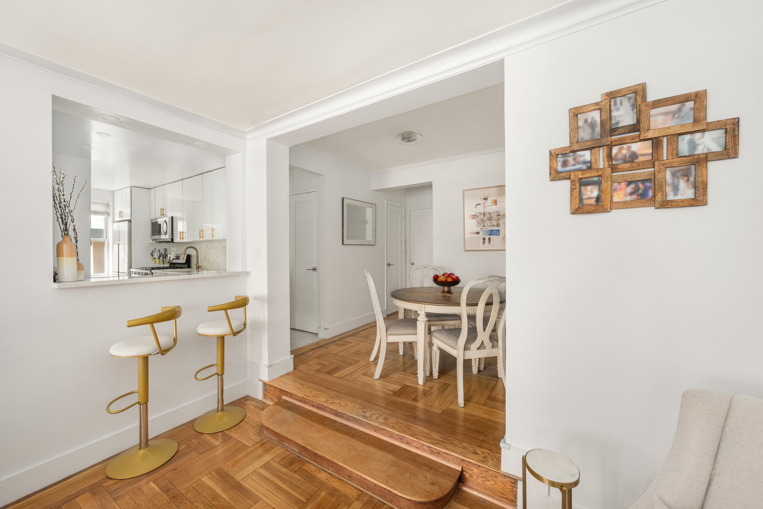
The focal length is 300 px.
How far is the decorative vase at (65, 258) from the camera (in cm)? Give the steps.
Opposite edges: (65, 235), (67, 281)
Actual size: about 31.1 cm
Size in the image = sqrt((67 - 65)^2 + (281 - 235)^2) = 46 px
Distance = focal length * actual size / size in the image = 300 * 31.1 / 46 = 202.8 cm
